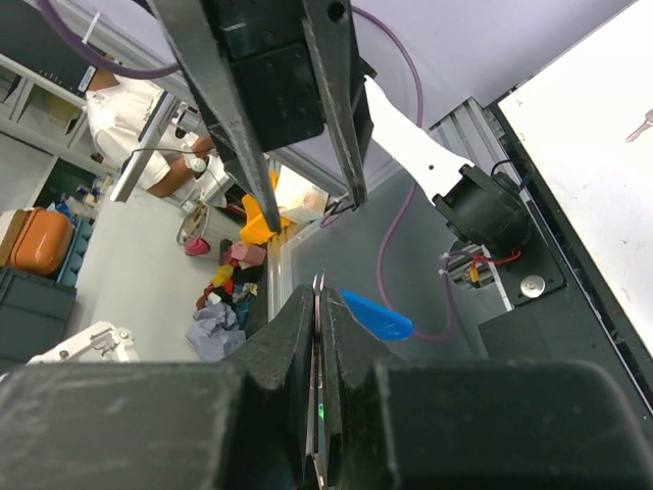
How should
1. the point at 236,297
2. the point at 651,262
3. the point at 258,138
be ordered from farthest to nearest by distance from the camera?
the point at 236,297, the point at 651,262, the point at 258,138

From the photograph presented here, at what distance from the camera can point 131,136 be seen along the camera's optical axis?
1395 millimetres

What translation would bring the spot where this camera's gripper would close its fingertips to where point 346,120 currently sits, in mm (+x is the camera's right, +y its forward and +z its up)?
(12, 16, 69)

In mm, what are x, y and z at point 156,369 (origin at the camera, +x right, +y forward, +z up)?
(-14, 34, -11)

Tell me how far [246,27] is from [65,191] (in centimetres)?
302.5

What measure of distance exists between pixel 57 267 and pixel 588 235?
2364 millimetres

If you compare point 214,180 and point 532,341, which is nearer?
point 532,341

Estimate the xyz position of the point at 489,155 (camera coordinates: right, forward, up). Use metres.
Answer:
(0.266, 0.645, 0.142)

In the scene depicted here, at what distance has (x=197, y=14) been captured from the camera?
0.165m

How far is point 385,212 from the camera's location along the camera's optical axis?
771 millimetres

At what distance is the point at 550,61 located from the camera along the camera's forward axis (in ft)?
2.168

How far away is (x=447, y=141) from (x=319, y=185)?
261mm

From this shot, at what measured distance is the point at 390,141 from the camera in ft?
1.653

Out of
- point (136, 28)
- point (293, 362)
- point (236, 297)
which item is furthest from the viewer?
point (236, 297)

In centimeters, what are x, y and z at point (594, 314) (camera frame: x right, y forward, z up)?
(30.6, 45.0, -8.1)

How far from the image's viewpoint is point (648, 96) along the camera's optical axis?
501 mm

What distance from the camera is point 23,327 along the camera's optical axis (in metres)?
1.769

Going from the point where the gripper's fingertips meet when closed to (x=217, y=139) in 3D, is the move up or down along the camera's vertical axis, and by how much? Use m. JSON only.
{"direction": "up", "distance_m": 0.073}

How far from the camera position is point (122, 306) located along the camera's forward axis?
88.16 inches

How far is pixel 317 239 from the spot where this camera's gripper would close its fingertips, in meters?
0.756

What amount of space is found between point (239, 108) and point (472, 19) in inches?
22.82

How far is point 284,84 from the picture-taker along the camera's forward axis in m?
0.205

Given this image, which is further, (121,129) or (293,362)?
(121,129)

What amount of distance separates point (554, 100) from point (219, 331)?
215.0 centimetres

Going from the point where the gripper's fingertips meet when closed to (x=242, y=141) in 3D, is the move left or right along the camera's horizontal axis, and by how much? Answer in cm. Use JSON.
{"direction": "left", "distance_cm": 3.1}

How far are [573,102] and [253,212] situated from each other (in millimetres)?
740
